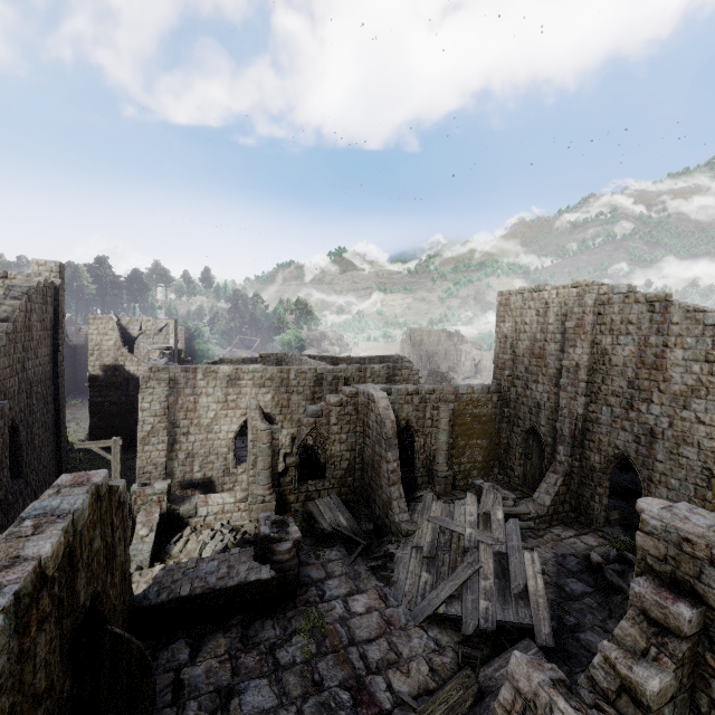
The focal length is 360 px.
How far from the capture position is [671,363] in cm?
1455

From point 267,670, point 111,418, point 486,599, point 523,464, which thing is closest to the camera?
point 267,670

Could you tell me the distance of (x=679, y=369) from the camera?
14305 mm

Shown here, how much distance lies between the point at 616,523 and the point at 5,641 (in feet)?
73.5

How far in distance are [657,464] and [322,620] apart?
14665 mm

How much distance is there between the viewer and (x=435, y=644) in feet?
34.2

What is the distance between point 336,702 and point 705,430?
15.6 m

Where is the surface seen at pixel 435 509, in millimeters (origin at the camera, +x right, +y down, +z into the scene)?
(3383, 6645, 15578)

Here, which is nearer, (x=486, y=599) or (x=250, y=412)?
(x=486, y=599)

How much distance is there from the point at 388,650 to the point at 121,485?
8530 mm

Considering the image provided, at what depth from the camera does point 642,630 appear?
228 inches

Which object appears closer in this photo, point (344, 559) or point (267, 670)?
point (267, 670)

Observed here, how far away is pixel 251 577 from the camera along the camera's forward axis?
36.0 ft

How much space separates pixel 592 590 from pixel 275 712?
37.5 ft

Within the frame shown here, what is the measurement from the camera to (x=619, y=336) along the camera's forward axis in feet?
53.8

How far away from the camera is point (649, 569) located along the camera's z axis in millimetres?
6191

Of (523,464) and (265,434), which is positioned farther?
(523,464)

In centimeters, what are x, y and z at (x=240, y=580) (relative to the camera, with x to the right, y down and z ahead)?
(-356, 679, 1090)

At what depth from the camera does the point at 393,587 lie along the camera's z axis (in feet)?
41.1

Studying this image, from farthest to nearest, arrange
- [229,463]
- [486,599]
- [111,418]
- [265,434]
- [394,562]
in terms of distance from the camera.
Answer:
1. [111,418]
2. [229,463]
3. [265,434]
4. [394,562]
5. [486,599]

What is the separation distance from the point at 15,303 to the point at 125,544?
46.0ft

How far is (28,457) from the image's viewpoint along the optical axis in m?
17.7

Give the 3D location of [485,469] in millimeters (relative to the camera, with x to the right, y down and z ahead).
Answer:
(8012, 7032, 22391)
